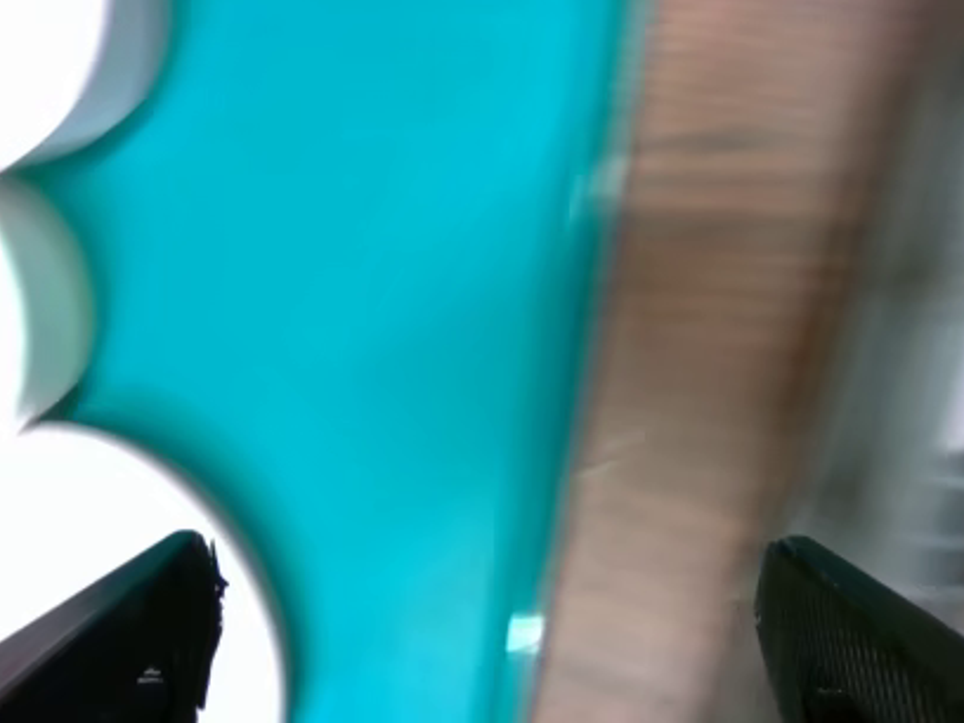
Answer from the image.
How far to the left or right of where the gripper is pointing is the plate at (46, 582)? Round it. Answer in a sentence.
To line the gripper up with the plate at (46, 582), it needs to move 8 in to the left.
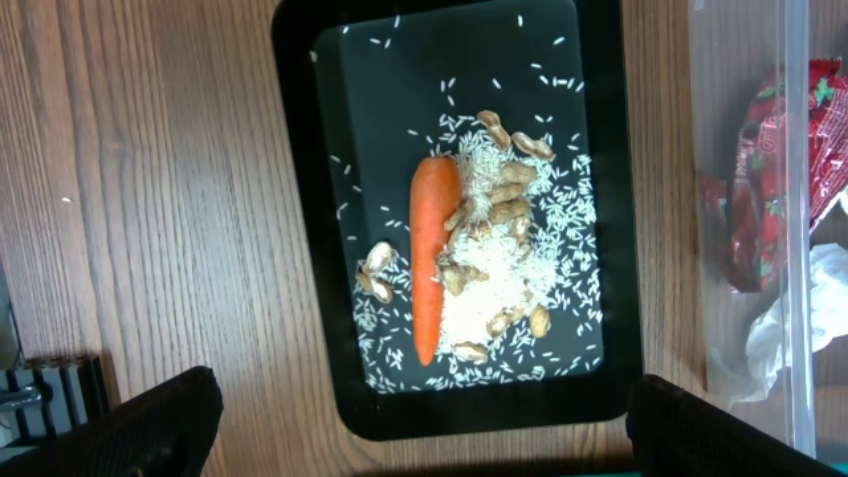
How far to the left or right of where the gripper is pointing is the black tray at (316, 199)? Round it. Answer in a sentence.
To line the gripper up with the black tray at (316, 199), it needs to move 3 in to the left.
